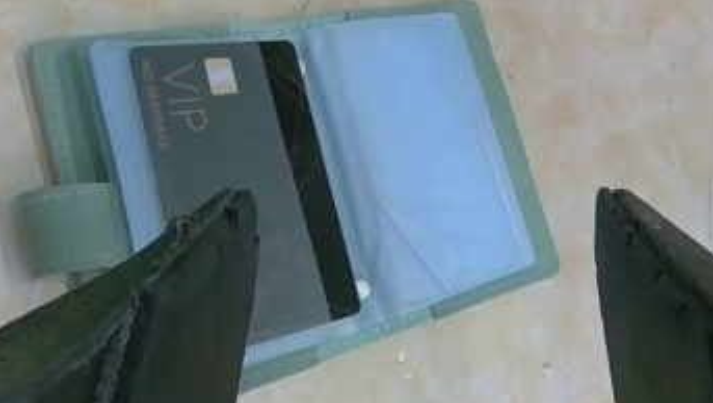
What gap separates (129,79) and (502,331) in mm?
147

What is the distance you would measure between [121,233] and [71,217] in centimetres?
1.3

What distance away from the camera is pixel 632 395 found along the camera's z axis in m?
0.12

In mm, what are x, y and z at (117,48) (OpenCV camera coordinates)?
(-64, -41, 244)

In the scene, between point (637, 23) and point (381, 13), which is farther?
point (637, 23)

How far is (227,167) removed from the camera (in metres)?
0.25

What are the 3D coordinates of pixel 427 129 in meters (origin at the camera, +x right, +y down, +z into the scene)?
(0.023, -0.024, 0.294)

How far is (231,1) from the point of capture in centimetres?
27.9

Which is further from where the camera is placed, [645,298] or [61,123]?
[61,123]

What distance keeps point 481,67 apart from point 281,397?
13.3cm

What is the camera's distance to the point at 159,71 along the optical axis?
0.814 ft

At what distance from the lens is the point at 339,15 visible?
29.6cm

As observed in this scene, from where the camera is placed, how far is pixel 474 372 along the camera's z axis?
29.6 centimetres

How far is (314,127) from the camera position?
0.897 ft

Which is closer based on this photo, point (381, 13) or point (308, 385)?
point (308, 385)

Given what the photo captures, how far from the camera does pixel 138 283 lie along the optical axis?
4.12 inches

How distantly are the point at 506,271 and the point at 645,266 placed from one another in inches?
7.36

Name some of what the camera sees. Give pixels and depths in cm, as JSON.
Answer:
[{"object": "dark VIP credit card", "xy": [225, 152], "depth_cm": 25.4}]
